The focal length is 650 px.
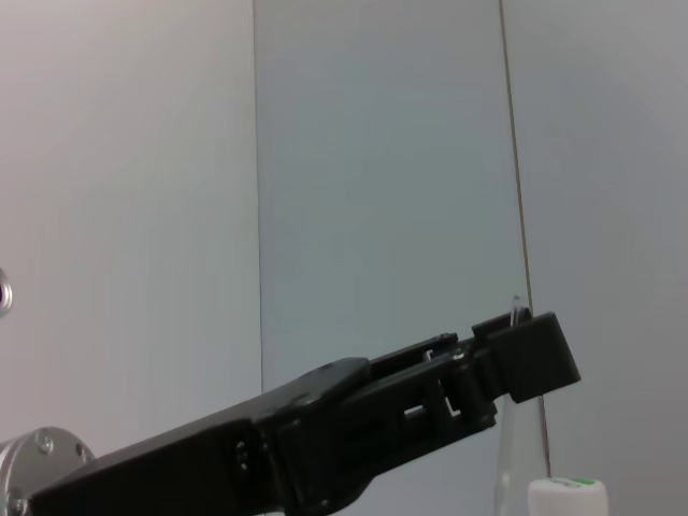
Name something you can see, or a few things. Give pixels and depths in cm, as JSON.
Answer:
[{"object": "bottle cap", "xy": [569, 500], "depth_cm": 26.9}]

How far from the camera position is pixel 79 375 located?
2.239ft

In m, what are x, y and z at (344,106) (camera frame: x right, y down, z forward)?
(-0.008, -0.178, 0.757)

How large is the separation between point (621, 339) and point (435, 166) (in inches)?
9.67

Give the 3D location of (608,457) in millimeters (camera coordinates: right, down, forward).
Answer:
(197, 151, 502)

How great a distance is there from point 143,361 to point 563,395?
1.480ft

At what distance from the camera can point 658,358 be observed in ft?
1.574

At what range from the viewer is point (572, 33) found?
0.552m

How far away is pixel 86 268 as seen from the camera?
2.298ft

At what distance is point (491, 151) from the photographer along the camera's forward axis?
600mm

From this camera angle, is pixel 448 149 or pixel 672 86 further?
pixel 448 149

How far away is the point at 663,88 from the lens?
49.3 centimetres

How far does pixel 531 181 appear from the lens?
0.568 meters

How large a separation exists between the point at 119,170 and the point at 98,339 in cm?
19.0

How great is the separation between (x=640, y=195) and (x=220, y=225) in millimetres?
502

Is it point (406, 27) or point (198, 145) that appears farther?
point (198, 145)

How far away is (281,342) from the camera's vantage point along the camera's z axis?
80.9 centimetres

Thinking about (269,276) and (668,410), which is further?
(269,276)
